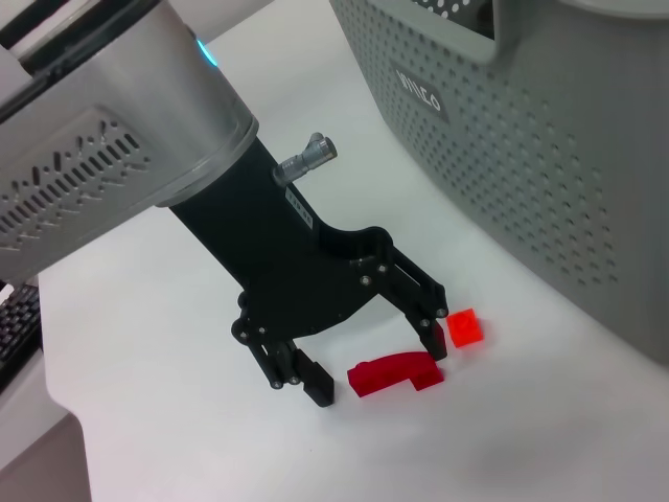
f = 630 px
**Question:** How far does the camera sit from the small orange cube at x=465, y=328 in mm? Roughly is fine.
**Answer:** 333 millimeters

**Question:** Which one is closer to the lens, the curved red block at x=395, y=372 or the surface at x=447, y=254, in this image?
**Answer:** the curved red block at x=395, y=372

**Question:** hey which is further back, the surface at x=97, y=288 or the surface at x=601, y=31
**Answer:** the surface at x=97, y=288

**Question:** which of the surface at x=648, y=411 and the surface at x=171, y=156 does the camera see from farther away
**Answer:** the surface at x=648, y=411

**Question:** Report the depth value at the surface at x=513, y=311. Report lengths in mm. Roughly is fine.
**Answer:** 337 millimeters

